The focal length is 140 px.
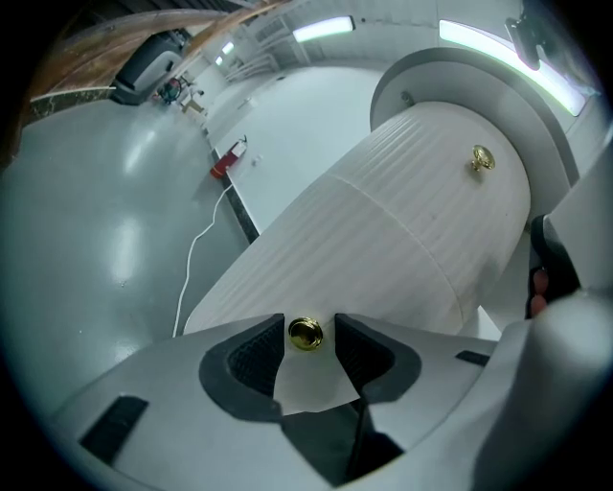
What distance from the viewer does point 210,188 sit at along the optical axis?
97.5 cm

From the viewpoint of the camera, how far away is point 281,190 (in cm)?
92.8

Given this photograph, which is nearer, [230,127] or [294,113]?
[294,113]

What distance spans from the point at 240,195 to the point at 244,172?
0.843ft

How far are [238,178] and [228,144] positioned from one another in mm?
878

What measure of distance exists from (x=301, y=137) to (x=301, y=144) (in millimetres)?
89

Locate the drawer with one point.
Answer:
(316, 260)

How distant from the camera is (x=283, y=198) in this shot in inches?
35.56

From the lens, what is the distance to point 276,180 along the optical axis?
3.184 ft

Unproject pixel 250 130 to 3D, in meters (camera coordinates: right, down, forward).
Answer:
(-0.677, -1.329, 1.379)

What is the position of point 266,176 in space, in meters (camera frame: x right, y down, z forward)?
(-0.315, -0.511, 1.022)

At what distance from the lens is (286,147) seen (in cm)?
103.4

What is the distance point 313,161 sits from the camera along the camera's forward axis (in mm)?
891

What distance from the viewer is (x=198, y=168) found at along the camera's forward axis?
3.401 ft

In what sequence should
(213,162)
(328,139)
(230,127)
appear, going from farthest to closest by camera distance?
(230,127) > (213,162) > (328,139)

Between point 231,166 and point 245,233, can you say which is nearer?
point 245,233

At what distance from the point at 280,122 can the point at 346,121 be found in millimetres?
714

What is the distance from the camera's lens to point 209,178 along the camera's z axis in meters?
1.079
